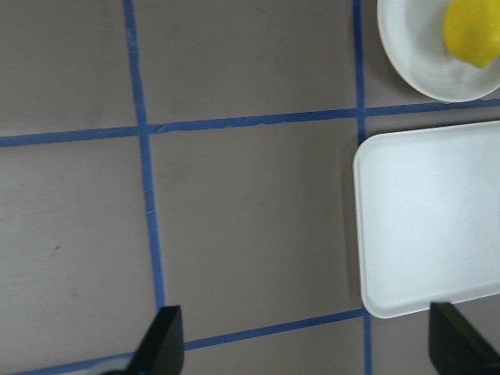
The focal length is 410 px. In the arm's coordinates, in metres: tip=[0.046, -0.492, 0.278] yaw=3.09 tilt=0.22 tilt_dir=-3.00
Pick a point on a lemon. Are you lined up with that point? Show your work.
Lemon: pixel (477, 28)
Spot straight below the gripper: (229, 202)
Error right in the image ~ 0.249 m
Error up in the image ~ 0.174 m
Image right, in the arm's axes = (cos(yaw), sin(yaw)) = (cos(3.09), sin(3.09)) = (-0.999, 0.052)
Image up, in the arm's axes = (-sin(yaw), cos(yaw)) = (-0.052, -0.999)
Move = error right * image right + error up * image up = 0.249 * (-0.999, 0.052) + 0.174 * (-0.052, -0.999) = (-0.258, -0.161) m
New position = tip + move = (0.046, -0.492) + (-0.258, -0.161) = (-0.212, -0.653) m
Length of the move = sqrt((-0.258)**2 + (-0.161)**2) = 0.304 m
Lined up (within 0.02 m)? 0.304 >= 0.02, so no
